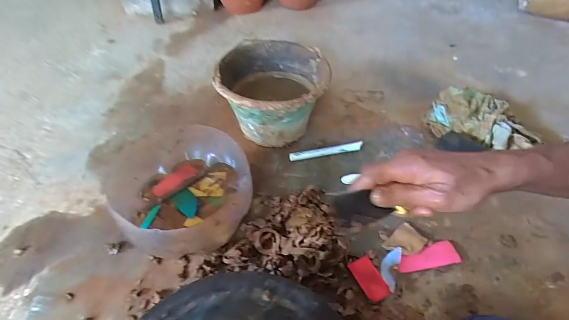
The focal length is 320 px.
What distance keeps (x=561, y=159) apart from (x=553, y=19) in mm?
1152

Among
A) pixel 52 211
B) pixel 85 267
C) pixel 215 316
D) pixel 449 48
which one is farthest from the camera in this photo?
pixel 449 48

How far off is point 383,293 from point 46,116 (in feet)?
3.037

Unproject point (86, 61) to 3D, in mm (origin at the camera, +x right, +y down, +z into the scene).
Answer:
(-679, -338, 1089)

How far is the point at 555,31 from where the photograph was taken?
42.61 inches

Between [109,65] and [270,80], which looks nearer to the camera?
[270,80]

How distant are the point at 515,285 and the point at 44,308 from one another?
771 millimetres

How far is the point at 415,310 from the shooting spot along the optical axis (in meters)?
0.502

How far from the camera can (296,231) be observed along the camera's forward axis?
0.559 meters

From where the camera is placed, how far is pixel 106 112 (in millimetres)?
862

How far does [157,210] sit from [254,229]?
19.0 cm

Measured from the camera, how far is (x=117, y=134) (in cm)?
80.6

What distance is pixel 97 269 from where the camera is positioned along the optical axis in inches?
21.84

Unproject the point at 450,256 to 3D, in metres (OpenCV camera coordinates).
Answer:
(0.290, 0.169, 0.555)

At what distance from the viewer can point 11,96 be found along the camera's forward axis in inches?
35.49

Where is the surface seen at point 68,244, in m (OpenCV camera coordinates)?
(-0.399, 0.157, 0.586)

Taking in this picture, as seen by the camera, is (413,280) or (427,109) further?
(427,109)

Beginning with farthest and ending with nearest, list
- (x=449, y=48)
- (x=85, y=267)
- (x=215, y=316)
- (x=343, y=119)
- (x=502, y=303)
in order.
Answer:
(x=449, y=48)
(x=343, y=119)
(x=85, y=267)
(x=502, y=303)
(x=215, y=316)

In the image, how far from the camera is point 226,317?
41.8cm

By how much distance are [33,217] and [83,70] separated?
0.618m

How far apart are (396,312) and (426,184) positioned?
0.938ft

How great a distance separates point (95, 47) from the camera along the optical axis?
1.139 metres
